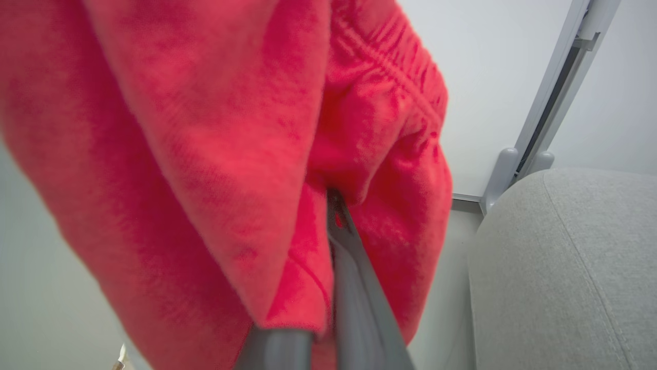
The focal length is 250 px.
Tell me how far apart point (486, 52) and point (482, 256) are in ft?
1.353

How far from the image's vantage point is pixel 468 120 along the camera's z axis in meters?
0.593

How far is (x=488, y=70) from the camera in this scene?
522mm

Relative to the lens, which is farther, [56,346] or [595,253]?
[56,346]

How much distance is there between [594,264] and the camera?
0.228 meters

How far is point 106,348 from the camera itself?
1.576ft

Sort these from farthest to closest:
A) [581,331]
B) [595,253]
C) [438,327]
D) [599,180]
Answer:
1. [438,327]
2. [599,180]
3. [595,253]
4. [581,331]

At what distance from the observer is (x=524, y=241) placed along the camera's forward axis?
312mm

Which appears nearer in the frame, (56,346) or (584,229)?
(584,229)

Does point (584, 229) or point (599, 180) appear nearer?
point (584, 229)

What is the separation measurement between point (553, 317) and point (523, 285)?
0.059 metres

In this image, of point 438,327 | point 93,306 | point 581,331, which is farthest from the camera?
point 93,306

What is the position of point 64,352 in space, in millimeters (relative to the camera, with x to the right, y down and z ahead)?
(-535, 346, 471)

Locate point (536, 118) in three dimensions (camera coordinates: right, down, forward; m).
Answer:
(0.480, -0.148, 0.550)

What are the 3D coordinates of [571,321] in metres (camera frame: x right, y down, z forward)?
(0.222, 0.124, 0.211)

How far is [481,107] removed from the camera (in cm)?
56.8

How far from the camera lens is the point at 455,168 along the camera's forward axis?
67.3 cm

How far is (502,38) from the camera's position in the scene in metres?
0.482

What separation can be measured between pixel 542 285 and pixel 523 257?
0.173 feet

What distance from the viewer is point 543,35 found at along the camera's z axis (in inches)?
18.08

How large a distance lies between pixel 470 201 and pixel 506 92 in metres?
0.318

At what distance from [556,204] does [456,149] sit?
360 mm

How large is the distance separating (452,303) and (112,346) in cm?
72.0
